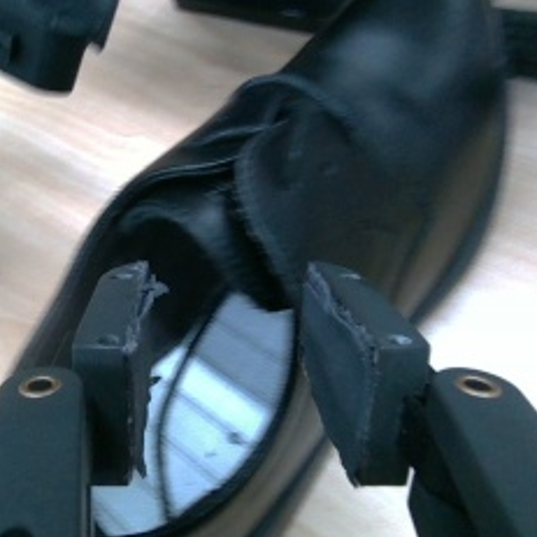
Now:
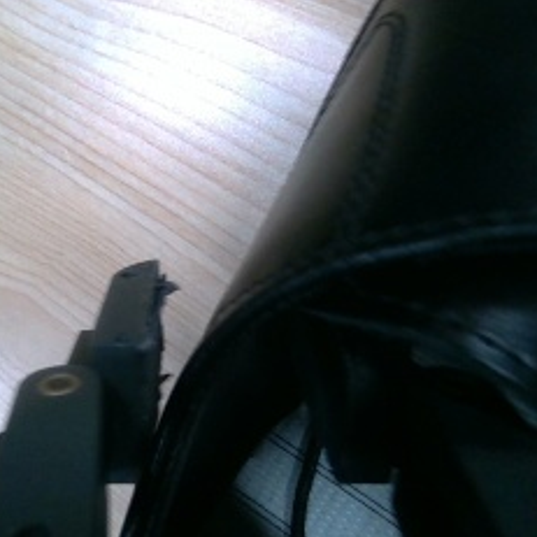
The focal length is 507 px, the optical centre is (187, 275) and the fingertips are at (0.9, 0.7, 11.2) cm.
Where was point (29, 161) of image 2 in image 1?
[50, 248]
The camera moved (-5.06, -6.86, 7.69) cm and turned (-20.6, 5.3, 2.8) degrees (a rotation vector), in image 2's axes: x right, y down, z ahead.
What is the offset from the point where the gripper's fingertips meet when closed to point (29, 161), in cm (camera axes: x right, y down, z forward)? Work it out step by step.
Match in image 1: (50, 248)
Lens distortion: small
Corrected for the turn = (50, 248) rotated by (20.6, -5.3, -2.8) degrees = (-23, 58)
Disparity in y = 58 − 161 = -103 px
Pixels from centre = 58 − 275 = -217 px
Depth = (focal length × move down − pixels from centre × move ahead) ÷ disparity = (507 × (-6.86) − (-217) × 7.69) ÷ (-103) = (-3478.02 − (-1668.73)) ÷ (-103) = -1809.29 ÷ (-103) = 17.6 cm
Right of the camera = (x − centre x) × depth ÷ focal length = (29 − 187) × 17.6 ÷ 507 = -5.5 cm
Down from the camera = (y − centre y) × depth ÷ focal length = (161 − 275) × 17.6 ÷ 507 = -4.0 cm
Offset = (right, down, depth) − fingertips = (-5.5, -4.0, 17.6) − (0.9, 0.7, 11.2) = (-6.4, -4.7, 6.4) cm
Would the fingertips close on that exact spot? no
